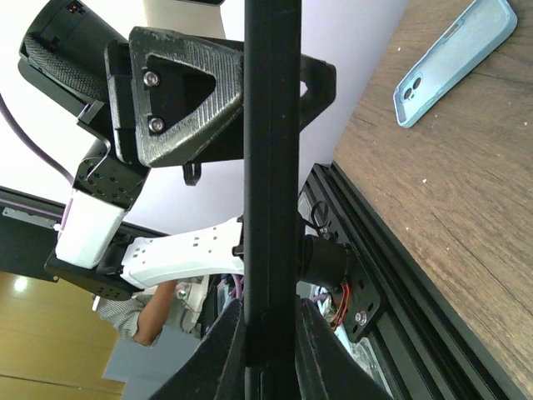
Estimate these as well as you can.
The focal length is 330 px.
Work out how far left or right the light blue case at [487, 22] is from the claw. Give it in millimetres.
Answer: right: 222 millimeters
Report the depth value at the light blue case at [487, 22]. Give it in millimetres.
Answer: 328 millimeters
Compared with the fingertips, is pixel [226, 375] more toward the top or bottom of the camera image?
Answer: bottom
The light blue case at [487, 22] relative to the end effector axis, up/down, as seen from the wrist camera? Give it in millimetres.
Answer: up: 96 millimeters
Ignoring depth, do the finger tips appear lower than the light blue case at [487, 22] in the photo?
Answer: yes
